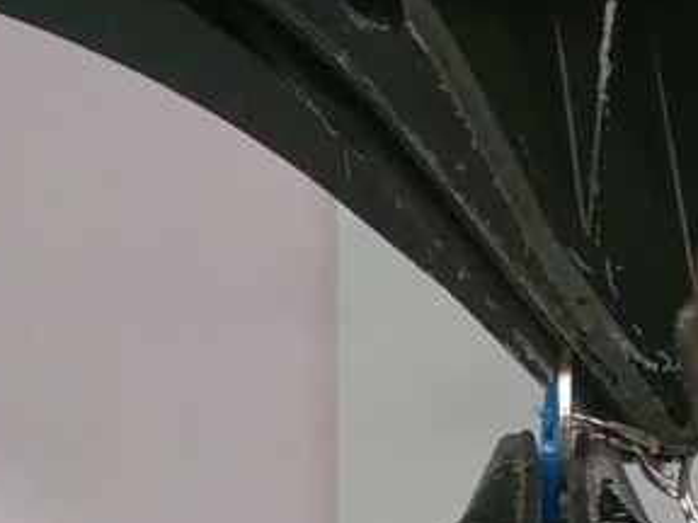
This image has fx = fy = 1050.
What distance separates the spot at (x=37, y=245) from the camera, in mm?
Somewhere near 775 mm.
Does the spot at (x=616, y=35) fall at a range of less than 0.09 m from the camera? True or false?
False
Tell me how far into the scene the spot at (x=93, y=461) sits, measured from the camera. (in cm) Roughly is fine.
It's roughly 75 cm from the lens.
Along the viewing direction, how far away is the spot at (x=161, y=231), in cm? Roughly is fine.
It's 82 cm away.
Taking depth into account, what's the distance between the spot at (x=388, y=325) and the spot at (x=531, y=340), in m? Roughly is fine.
I get 0.63 m.
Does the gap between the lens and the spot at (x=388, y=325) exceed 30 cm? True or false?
True
